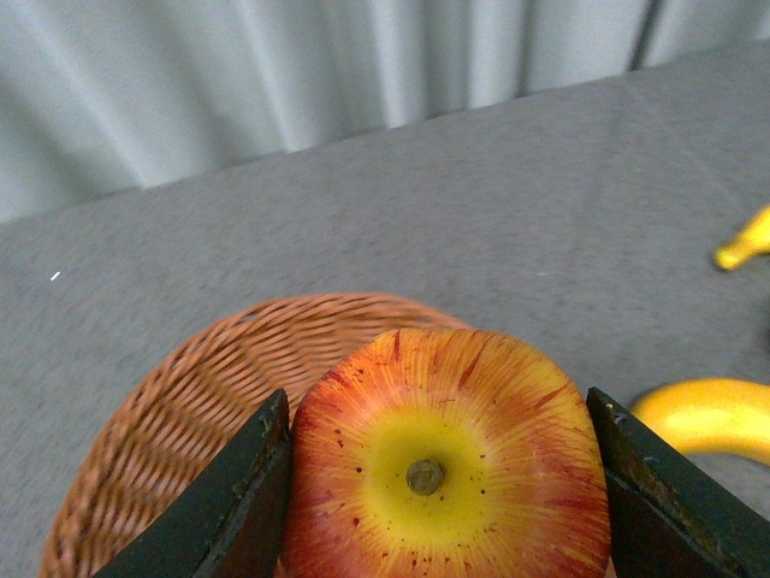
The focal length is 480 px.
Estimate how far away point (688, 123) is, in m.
0.419
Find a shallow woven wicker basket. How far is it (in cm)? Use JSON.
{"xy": [199, 396], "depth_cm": 26.7}
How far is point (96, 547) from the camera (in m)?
0.220
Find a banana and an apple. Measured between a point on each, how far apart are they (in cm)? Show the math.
Banana: pixel (715, 414), depth ~ 24.8 cm
Apple: pixel (448, 460), depth ~ 8.6 cm
Gap in the image plane ~ 16.4 cm
Depth gap = 24.8 - 8.6 = 16.2 cm
Straight-line distance = sqrt(gap in the image plane**2 + depth gap**2) = sqrt(16.4**2 + 16.2**2) = 23.1 cm
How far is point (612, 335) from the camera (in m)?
0.311
